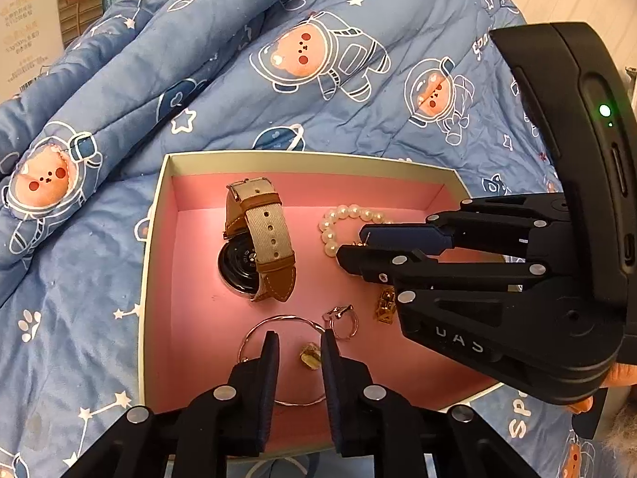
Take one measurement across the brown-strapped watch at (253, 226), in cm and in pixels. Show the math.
Real span ≈ 5.4 cm
Endpoints: (242, 181), (272, 297)
Span in pixels = √((272 − 242)² + (297 − 181)²) = 120 px
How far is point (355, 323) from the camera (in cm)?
16.2
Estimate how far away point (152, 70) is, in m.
0.136
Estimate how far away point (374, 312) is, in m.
0.169
